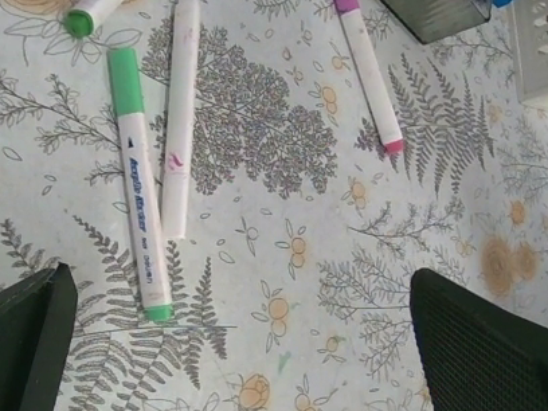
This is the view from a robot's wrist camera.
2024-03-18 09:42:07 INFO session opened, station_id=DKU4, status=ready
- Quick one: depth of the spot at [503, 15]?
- 0.499 metres
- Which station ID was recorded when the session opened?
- DKU4
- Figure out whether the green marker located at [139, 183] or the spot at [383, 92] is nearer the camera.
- the green marker located at [139, 183]
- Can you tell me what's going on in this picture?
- Several markers lie scattered on a plant-patterned surface, with two dark gripper fingers reaching in from the lower corners and parts of containers at the upper right.
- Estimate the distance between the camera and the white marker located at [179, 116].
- 0.271 metres
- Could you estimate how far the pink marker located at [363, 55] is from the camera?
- 0.363 metres
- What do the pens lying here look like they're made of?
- They look like they're made of plastic.
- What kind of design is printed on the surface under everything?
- It has a botanical design of ferns, leafy sprigs and small orange fruit- or flower-like shapes on a pale background.
